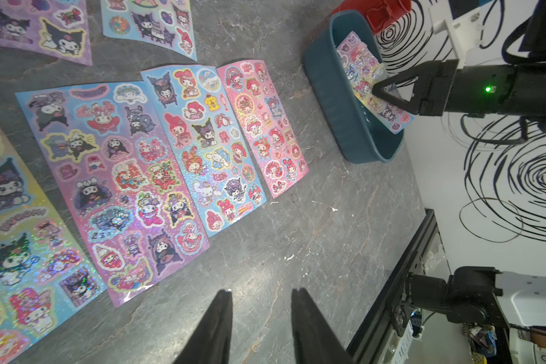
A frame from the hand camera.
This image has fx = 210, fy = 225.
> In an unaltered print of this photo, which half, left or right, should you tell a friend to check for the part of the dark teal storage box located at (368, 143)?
Right
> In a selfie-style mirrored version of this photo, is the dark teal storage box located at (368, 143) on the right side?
No
